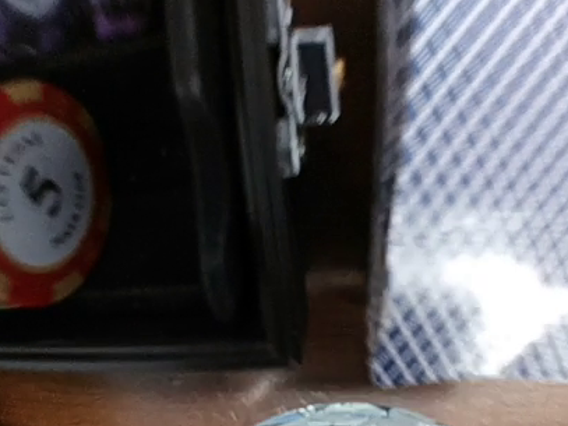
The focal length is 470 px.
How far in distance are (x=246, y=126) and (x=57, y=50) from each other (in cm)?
4.0

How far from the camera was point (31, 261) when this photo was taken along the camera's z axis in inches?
2.92

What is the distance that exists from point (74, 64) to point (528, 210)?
3.11 inches

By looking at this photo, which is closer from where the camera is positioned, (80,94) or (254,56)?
(254,56)

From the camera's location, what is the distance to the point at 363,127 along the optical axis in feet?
0.30

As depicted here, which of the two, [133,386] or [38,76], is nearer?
[38,76]

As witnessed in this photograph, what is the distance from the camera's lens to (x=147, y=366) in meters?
0.08

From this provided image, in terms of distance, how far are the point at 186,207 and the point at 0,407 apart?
4.09 inches

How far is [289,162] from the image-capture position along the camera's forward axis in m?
0.07

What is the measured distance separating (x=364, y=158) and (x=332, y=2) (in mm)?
33

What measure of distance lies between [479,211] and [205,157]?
0.04 meters

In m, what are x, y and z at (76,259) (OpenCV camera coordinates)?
(-0.040, 0.008, 0.085)

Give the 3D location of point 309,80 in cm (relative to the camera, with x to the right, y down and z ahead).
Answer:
(0.3, -1.8, 6.3)

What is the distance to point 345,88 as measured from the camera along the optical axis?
9.1 centimetres

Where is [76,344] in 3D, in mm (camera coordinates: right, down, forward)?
(-38, 23, 78)

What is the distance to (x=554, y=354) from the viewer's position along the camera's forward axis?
0.07 meters

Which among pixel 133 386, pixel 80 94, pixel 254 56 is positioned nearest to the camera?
pixel 254 56

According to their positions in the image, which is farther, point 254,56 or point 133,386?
point 133,386

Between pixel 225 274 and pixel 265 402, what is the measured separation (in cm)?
6.5

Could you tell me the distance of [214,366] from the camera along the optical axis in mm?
74

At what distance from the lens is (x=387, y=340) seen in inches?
2.82

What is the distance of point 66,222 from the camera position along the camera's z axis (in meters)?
0.08

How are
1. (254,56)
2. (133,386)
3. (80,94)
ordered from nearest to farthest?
1. (254,56)
2. (80,94)
3. (133,386)
